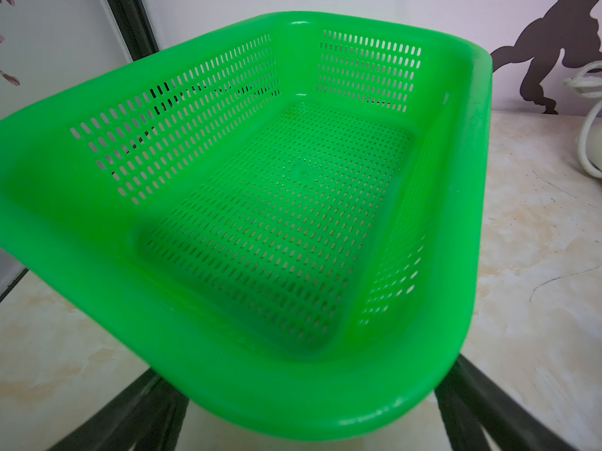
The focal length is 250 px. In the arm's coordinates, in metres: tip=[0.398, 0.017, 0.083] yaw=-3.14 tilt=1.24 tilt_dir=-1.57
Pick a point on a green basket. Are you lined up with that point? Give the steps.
Green basket: at (240, 194)
Where the gripper would land if lowered straight down: (307, 397)
Gap right in the image ≈ -0.065 m
Gap up in the image ≈ 0.149 m
Image right, in the arm's axes = (cos(yaw), sin(yaw)) = (cos(-3.14), sin(-3.14)) = (-1.000, -0.002)
Image up, in the arm's axes = (-sin(yaw), cos(yaw)) = (0.002, -1.000)
Move = gap right × image right + gap up × image up = -0.065 × (-1.000, -0.002) + 0.149 × (0.002, -1.000) = (0.065, -0.149) m
Target = tip + move = (0.398, 0.017) + (0.065, -0.149) = (0.463, -0.132) m
Length of the move = √(0.065² + (-0.149)²) = 0.163 m
Lined up (within 0.02 m)? 0.163 ≥ 0.02, so no
